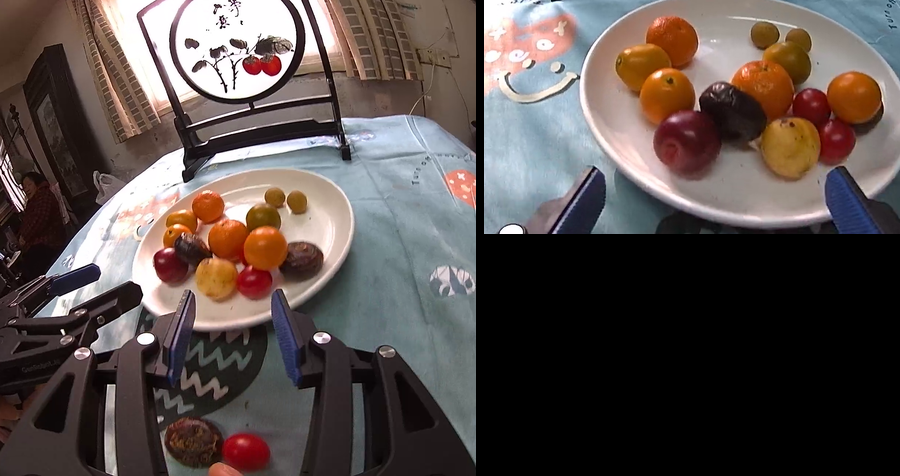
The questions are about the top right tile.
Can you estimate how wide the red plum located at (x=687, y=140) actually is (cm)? 3.9 centimetres
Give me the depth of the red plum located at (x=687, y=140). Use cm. 17.5 centimetres
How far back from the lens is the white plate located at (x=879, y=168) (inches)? 7.3 inches
